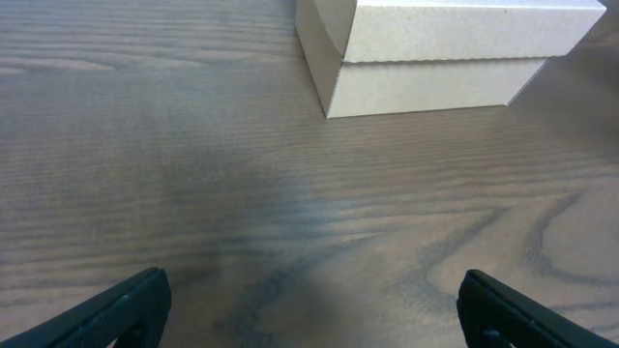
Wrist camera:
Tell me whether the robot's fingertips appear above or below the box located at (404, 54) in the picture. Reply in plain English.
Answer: In the picture, the robot's fingertips are below the box located at (404, 54).
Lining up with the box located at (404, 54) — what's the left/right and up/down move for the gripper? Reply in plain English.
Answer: Needs 2.5 in right and 2.0 in up to point at the box.
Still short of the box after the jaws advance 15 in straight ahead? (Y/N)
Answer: N
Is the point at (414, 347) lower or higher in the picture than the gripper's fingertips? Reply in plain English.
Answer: The point at (414, 347) is lower in the picture.
